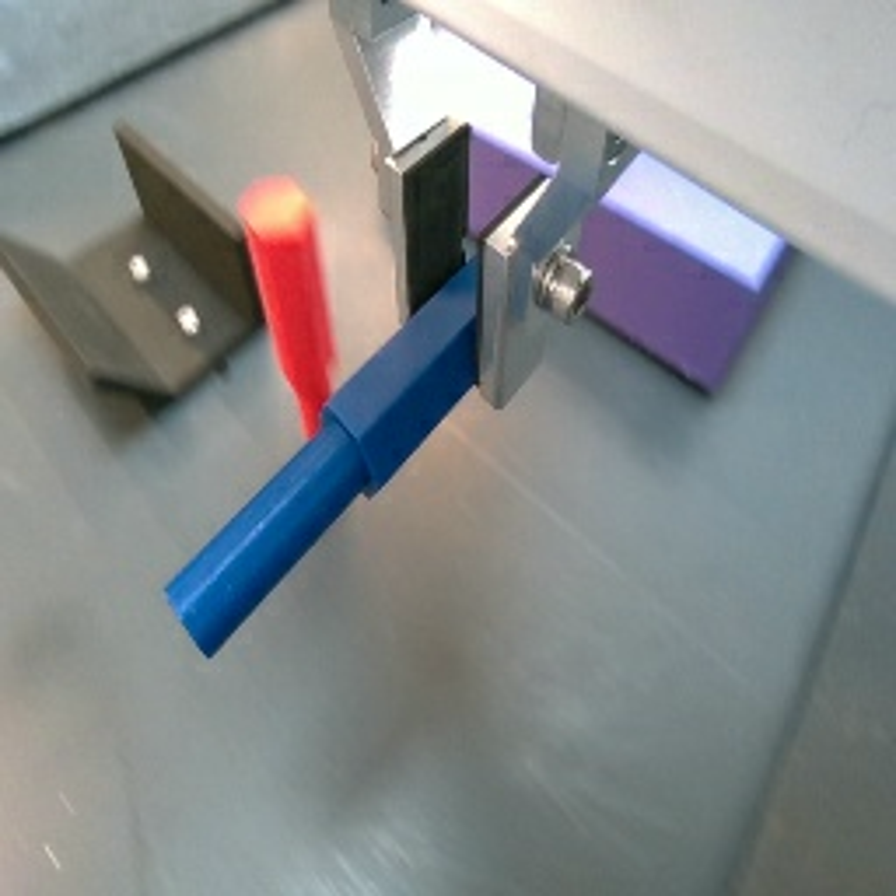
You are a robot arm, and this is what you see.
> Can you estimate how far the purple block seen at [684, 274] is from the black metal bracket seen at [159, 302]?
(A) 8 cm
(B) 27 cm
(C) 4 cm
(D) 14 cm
B
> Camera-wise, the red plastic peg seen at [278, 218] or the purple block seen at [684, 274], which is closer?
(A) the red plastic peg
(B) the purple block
A
